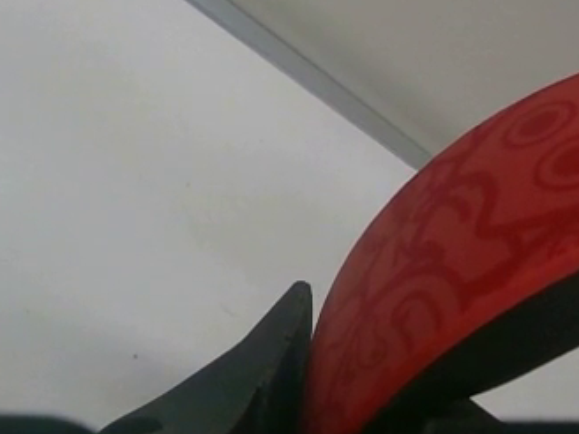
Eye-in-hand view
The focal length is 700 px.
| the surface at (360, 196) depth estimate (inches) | 25 |
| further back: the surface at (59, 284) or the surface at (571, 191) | surface at (59, 284) |
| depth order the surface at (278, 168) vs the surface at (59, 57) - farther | surface at (278, 168) |
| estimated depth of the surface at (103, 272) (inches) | 19 |
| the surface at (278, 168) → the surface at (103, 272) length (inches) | 7 |
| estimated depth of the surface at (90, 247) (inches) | 19 |
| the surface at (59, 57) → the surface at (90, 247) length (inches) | 5 |
